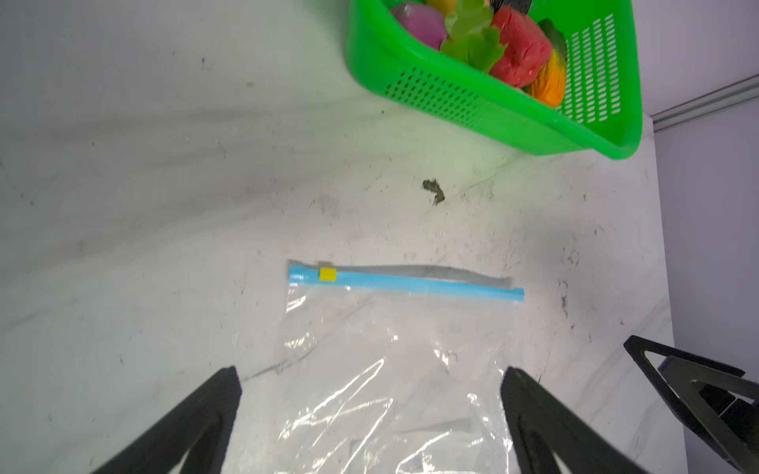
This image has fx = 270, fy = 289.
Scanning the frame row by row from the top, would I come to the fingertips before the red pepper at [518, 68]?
No.
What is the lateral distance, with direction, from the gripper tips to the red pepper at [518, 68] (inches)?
Roughly 6.2 inches right.
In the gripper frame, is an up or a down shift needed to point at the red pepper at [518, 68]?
It's up.
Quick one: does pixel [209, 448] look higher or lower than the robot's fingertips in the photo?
Pixel [209, 448] is lower in the photo.
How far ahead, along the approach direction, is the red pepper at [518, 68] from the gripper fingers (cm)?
The red pepper at [518, 68] is 26.3 centimetres ahead.
